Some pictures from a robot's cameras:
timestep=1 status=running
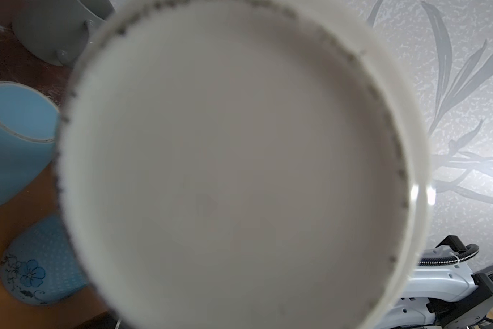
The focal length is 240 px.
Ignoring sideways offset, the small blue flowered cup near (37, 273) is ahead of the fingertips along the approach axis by 9.7 cm.
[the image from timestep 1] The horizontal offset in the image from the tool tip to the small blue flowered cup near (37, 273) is 21.1 cm left.
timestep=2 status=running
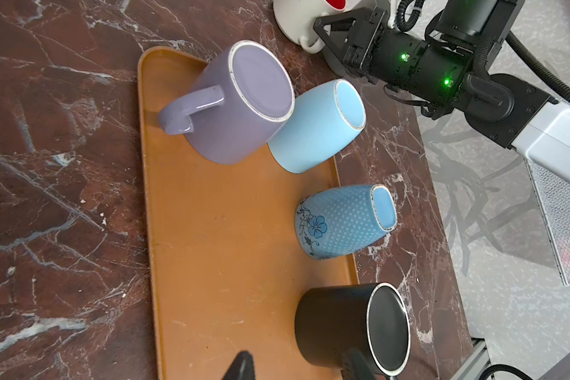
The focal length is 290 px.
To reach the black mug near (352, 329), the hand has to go right.
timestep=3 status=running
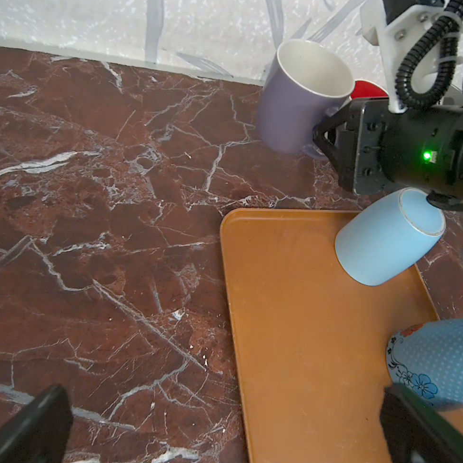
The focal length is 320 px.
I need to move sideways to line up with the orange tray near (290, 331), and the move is 7.4 cm right.
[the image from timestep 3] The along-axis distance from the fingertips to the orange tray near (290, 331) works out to 20.1 cm.
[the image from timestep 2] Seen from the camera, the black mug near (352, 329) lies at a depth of 27.3 cm.
